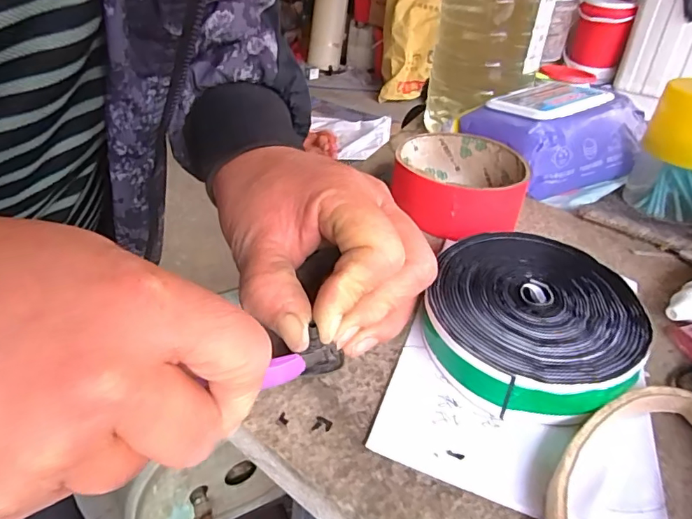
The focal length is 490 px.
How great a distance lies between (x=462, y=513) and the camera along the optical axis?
0.182 meters

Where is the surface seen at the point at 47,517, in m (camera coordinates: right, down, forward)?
(-0.342, 0.296, 0.573)

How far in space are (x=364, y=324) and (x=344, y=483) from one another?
6.5 cm

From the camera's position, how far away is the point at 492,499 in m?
0.186

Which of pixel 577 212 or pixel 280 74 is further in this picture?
pixel 577 212

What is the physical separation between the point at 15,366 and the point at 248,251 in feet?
0.372

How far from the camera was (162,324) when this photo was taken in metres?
0.152

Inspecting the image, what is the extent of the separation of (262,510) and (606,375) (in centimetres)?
109.0

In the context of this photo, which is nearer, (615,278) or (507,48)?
(615,278)

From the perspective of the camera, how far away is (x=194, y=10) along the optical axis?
226 mm

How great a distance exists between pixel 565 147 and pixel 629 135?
80 millimetres

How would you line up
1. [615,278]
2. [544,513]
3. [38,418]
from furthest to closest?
[615,278] → [544,513] → [38,418]

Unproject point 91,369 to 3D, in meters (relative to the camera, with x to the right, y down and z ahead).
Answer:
(-0.070, 0.030, 0.135)

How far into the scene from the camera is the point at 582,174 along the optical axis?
36.5cm

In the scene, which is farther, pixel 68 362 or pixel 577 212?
pixel 577 212

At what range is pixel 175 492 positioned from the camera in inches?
34.33

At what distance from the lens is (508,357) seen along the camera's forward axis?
0.665ft

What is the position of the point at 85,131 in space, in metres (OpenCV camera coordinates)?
(-0.141, -0.069, 0.259)

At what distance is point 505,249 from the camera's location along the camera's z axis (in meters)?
0.258

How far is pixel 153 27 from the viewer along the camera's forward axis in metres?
0.230

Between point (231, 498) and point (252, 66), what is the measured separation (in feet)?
2.902

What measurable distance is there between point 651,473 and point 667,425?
0.095ft

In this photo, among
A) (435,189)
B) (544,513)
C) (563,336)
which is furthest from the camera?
(435,189)
